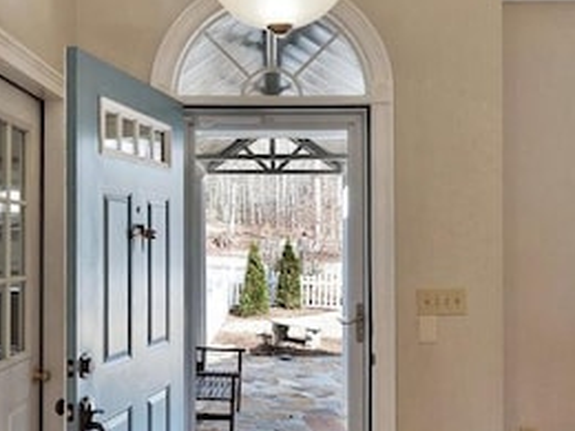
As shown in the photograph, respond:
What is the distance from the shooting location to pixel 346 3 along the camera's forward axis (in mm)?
2818

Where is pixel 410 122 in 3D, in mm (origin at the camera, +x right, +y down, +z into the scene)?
(525, -400, 2826)

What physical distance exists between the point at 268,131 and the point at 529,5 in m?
1.61

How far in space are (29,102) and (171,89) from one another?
0.63m

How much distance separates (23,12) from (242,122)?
105 cm

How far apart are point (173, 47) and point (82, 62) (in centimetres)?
85

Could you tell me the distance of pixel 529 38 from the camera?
11.4 ft

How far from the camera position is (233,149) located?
301cm

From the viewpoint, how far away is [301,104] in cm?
287

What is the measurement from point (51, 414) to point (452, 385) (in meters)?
1.68

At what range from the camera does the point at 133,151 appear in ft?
7.78

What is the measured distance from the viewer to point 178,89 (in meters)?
2.86

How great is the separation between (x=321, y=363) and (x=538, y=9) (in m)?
2.16

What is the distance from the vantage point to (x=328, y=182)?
303cm

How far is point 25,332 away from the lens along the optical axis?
237 centimetres

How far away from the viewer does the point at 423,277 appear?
9.22ft

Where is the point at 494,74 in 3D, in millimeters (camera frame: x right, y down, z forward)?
(883, -606, 2832)

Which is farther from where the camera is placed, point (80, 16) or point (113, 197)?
point (80, 16)

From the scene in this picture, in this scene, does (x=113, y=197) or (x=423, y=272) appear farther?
(x=423, y=272)

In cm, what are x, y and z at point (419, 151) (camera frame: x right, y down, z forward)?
(56, -28, 282)

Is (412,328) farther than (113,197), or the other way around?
(412,328)
